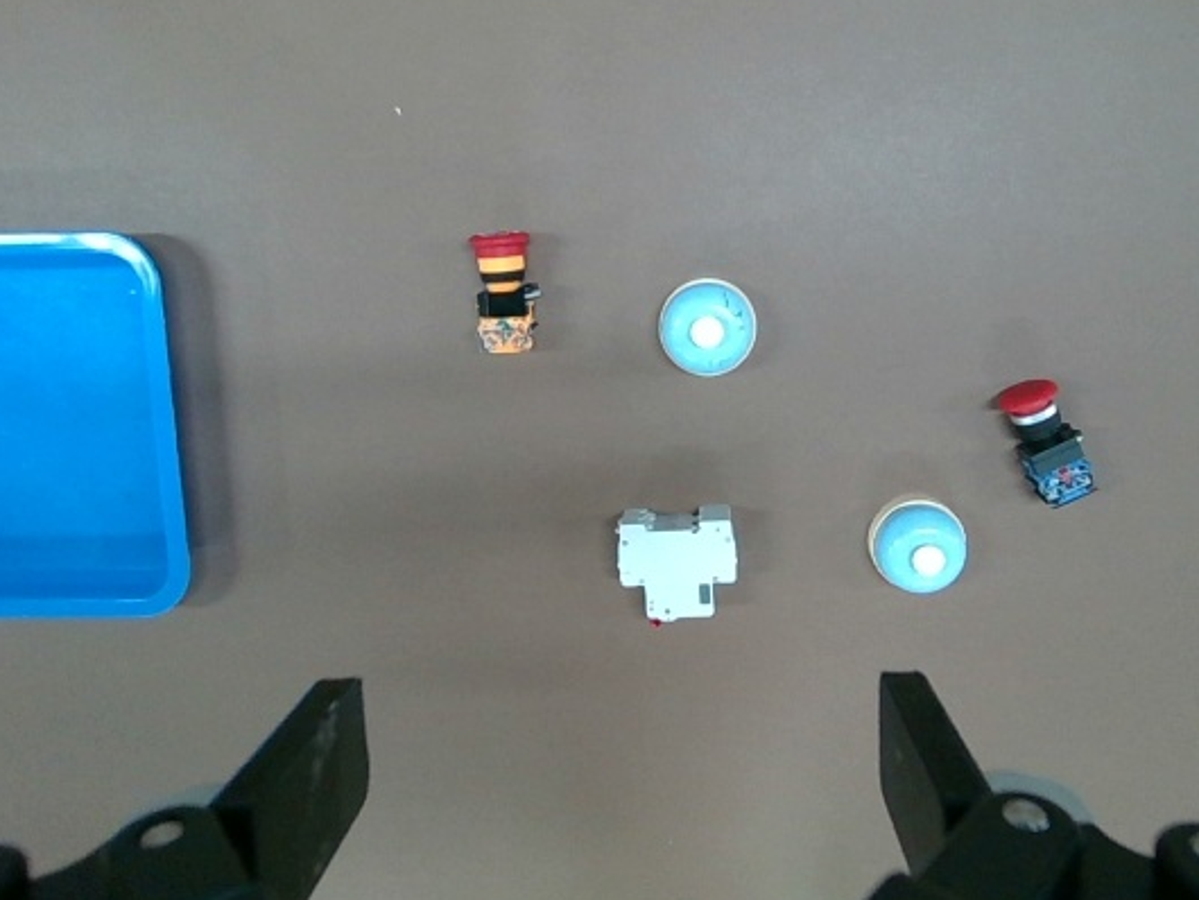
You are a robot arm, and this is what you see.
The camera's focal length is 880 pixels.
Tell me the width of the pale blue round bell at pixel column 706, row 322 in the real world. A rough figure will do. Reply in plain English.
6 cm

